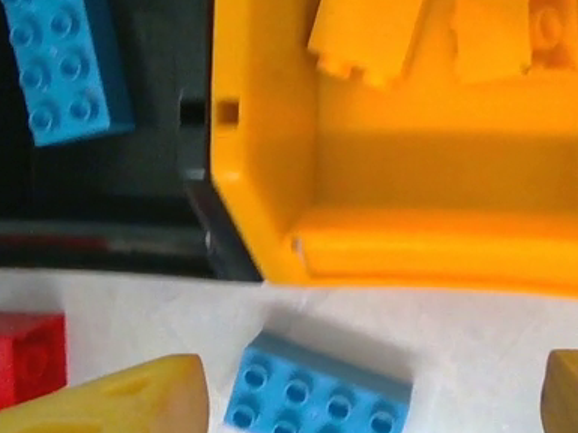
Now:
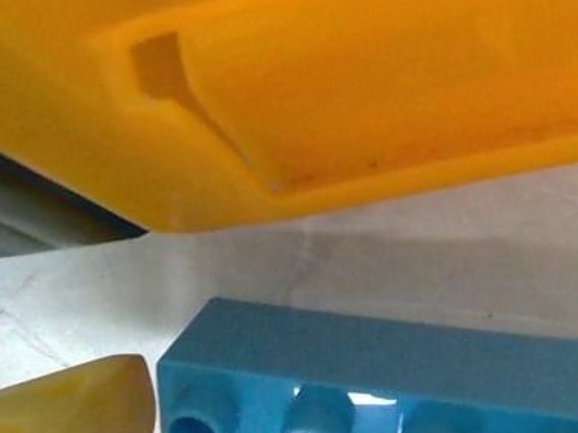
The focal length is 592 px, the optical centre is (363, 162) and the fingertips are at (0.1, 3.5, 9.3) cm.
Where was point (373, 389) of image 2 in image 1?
[322, 373]
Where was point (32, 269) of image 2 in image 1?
[184, 289]
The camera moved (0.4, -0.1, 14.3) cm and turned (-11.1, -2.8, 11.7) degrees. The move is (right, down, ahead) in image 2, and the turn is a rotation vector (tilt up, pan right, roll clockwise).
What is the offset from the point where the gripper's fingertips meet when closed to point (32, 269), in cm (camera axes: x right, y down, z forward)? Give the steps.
Match in image 1: (184, 289)
Lens distortion: small
Without the rotation = (184, 289) rotated by (11.1, 2.8, -11.7) degrees = (236, 202)
Shift in x = 236 - 32 = 204 px
Pixels from centre = 236 - 363 = -127 px
Depth = (focal length × move right - pixels from centre × move ahead) / shift = (592 × 0.4 - (-127) × 14.3) / 204 = (236.8 - (-1816.1)) / 204 = 2052.9 / 204 = 10.1 cm
Right of the camera = (x - centre x) × depth / focal length = (32 - 363) × 10.1 / 592 = -5.6 cm
Down from the camera = (y - centre y) × depth / focal length = (269 - 162) × 10.1 / 592 = 1.8 cm
From the fingertips = (right, down, depth) - fingertips = (-5.6, 1.8, 10.1) - (0.1, 3.5, 9.3) = (-5.7, -1.7, 0.8) cm
Is that point where the fingertips would close? no
